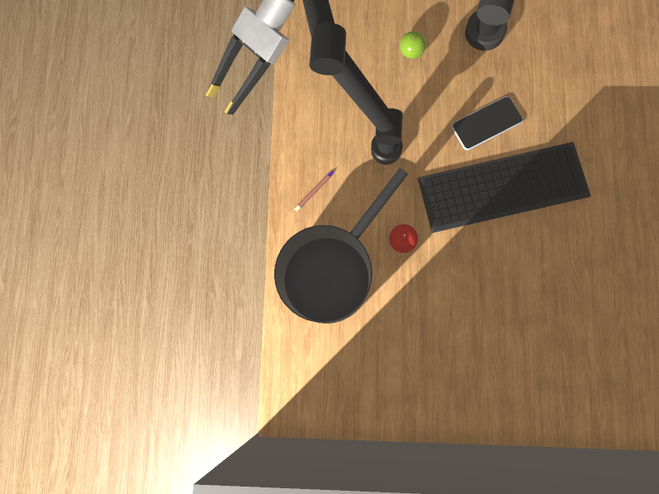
The phone @ (x=487, y=123) sits 1.28 m from the camera.
Judging by eye, the spot at (x=62, y=460) is 2.05 m from the camera.
Seen from the camera, the pen @ (x=313, y=191) lies at a depth of 1.27 m.
The keyboard @ (x=503, y=187) lies at a distance from the phone @ (x=487, y=123) of about 0.16 m.
Measured from the camera, the keyboard @ (x=503, y=187) is 1.24 m away.
The pot @ (x=329, y=267) lies at roughly 1.25 m from the camera.
Judging by eye, the spot at (x=107, y=454) is 2.04 m from the camera.
The depth at the spot at (x=364, y=269) is 1.24 m.
